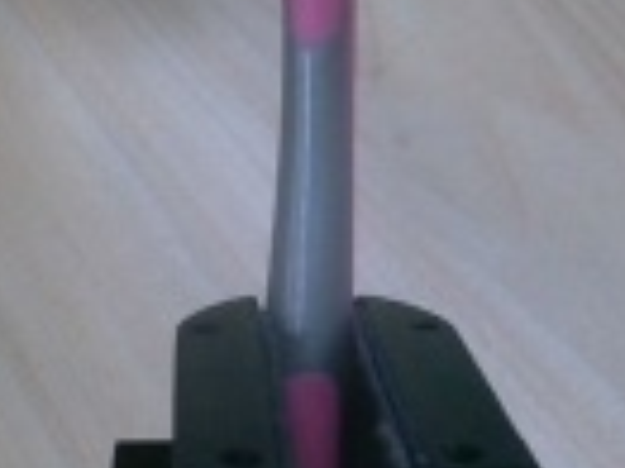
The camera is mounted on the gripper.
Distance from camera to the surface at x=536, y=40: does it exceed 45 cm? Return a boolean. False
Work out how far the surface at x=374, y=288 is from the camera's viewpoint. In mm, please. The camera is 186 mm from the surface at x=374, y=288.
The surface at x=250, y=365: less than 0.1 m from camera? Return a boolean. True
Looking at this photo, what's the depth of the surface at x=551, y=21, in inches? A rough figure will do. Approximately 8 in.
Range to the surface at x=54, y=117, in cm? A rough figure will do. It's 21 cm away.
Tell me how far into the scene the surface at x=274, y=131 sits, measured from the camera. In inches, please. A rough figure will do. Its depth is about 8 in.
